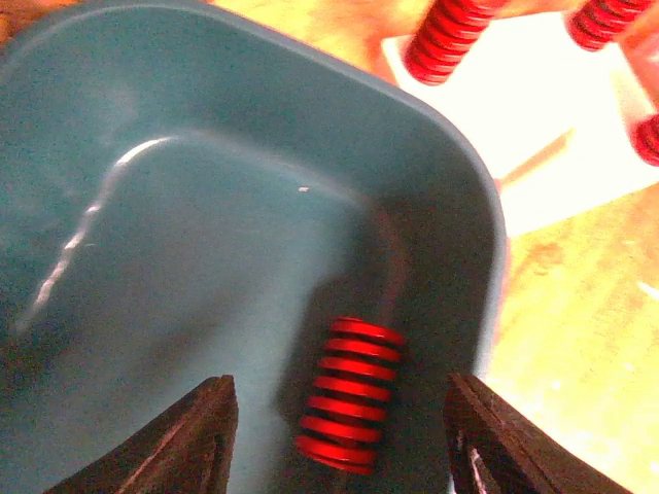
**Question:** Roughly how far is the spot at (123, 417) from the spot at (105, 386) in the actual scene? I need it in mm.
**Answer:** 13 mm

**Question:** How far are the teal tray at (206, 207) and the large red spring at (348, 396) from each other? I need it in mm.
**Answer:** 99 mm

**Question:** Find the depth of the large red spring at (348, 396). I need it in mm.
**Answer:** 148 mm

**Question:** What's the range from the camera to the teal tray at (206, 207)? I need it in mm.
**Answer:** 176 mm

**Question:** Range to the spot at (149, 173)? I need it in mm.
**Answer:** 173 mm

**Question:** Need to know how much deeper the spot at (439, 240) is than the spot at (484, 341). I need it in mm.
**Answer:** 47 mm

